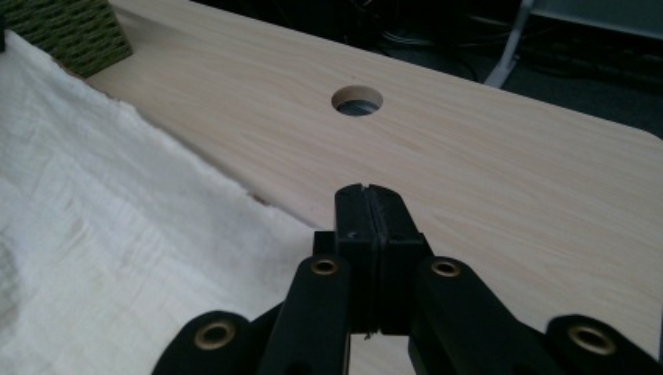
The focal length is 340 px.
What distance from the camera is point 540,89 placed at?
4.554ft

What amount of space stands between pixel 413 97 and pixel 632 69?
5.471 feet

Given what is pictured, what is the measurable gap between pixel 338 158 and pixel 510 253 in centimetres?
14.3

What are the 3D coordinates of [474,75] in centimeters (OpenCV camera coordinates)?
(63.3, -49.2, 149.3)

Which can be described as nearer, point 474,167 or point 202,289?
point 202,289

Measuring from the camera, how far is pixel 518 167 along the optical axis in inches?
10.39

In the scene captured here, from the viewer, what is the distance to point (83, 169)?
0.280 m

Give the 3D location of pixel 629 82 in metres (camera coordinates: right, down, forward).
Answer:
(1.219, -0.431, 1.380)

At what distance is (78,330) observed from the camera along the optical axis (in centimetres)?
20.3

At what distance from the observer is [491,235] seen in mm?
228

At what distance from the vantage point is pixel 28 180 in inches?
11.06

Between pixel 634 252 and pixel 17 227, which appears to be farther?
pixel 17 227

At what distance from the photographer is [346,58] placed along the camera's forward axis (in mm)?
378

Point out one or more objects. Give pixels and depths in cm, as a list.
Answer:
- cloth [110, 266]: 22.9 cm

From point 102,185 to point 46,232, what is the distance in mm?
49

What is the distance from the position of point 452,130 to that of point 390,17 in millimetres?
1583

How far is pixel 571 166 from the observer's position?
0.261m
